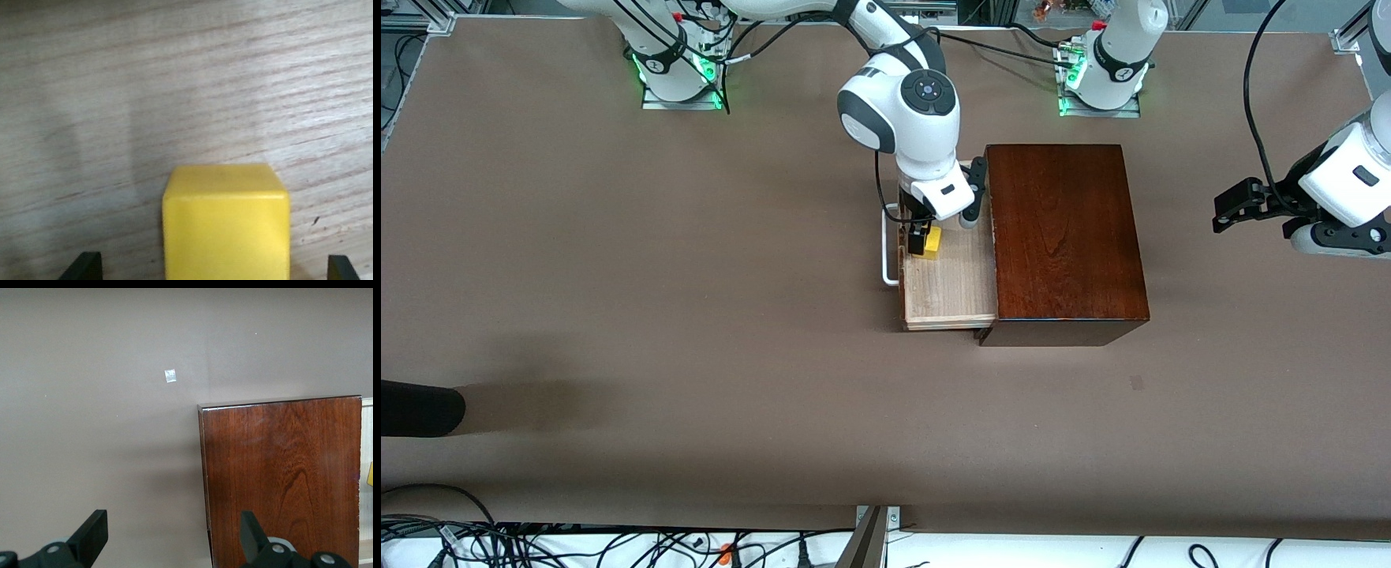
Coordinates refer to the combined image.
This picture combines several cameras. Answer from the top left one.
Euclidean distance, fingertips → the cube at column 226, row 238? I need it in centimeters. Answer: ~2.5 centimeters
